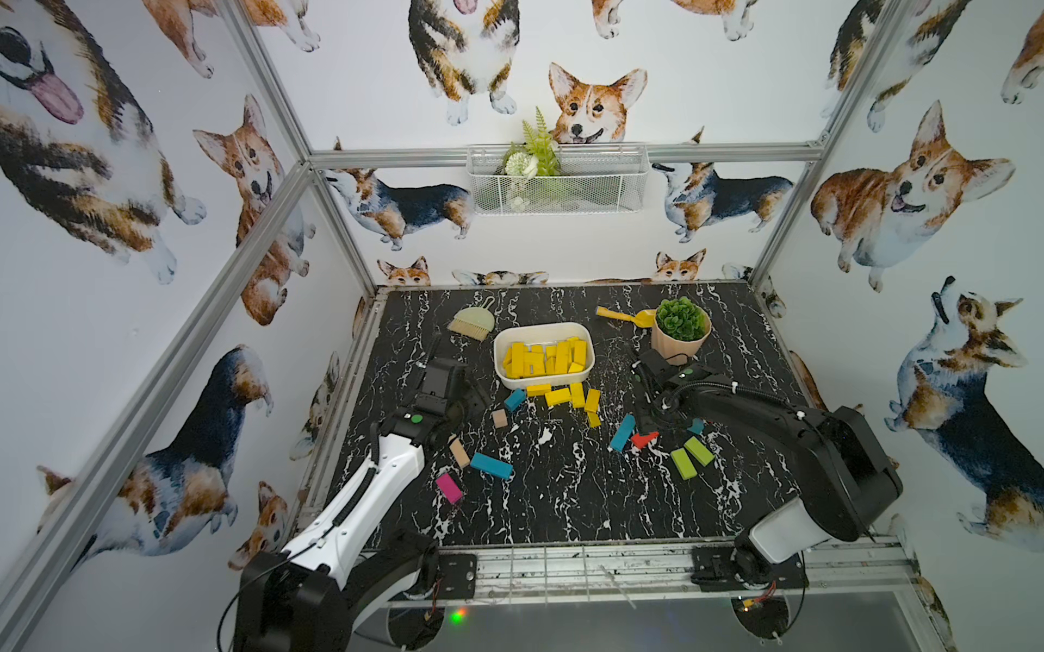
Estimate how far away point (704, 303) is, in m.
1.203
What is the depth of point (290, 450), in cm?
87.7
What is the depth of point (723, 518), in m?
0.819
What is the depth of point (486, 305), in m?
1.193
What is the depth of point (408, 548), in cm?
64.4
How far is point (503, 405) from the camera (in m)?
0.973
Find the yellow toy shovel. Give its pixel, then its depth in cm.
(644, 319), 115.8 cm
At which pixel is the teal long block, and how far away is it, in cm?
(495, 466), 87.9 cm
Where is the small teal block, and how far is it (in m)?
(516, 398), 0.976 m
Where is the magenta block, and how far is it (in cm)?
(445, 483), 86.2 cm
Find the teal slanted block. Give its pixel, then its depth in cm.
(623, 431), 93.8 cm
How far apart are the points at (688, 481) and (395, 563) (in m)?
0.590
